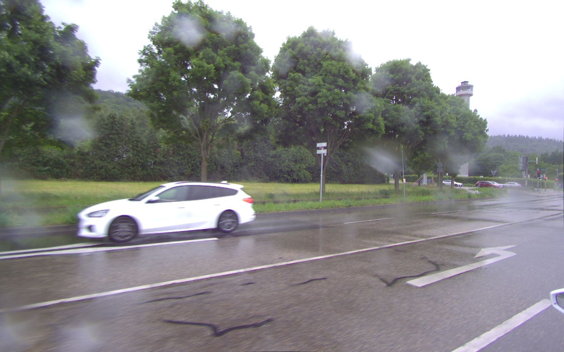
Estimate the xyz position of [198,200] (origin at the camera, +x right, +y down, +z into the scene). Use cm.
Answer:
(-239, 60, 804)

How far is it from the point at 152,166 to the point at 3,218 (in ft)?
124

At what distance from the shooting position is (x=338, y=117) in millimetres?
23362

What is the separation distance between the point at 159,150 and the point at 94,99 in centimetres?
3032

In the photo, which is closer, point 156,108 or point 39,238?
point 39,238

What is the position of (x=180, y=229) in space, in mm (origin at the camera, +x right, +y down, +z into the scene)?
(-2807, 1335, 7850)

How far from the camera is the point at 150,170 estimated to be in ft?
138

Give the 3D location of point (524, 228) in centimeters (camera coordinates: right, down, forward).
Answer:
(787, 157, 946)

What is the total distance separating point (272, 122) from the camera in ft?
66.8

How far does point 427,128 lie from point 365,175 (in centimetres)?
4522

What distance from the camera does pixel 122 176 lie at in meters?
40.5

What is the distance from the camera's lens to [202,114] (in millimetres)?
16559

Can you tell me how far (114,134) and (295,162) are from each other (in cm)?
2996

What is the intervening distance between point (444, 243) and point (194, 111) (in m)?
14.4

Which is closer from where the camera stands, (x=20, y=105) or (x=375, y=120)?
(x=20, y=105)

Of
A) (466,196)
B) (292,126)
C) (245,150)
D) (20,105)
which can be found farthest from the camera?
(245,150)

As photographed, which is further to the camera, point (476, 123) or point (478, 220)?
point (476, 123)

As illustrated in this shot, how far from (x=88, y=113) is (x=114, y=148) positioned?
2927 cm

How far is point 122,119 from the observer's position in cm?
4209

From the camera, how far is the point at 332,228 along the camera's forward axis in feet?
29.0

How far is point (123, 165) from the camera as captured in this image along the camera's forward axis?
4107 centimetres

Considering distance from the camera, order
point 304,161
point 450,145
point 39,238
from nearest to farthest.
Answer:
point 39,238
point 450,145
point 304,161

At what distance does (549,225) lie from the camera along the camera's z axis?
997cm
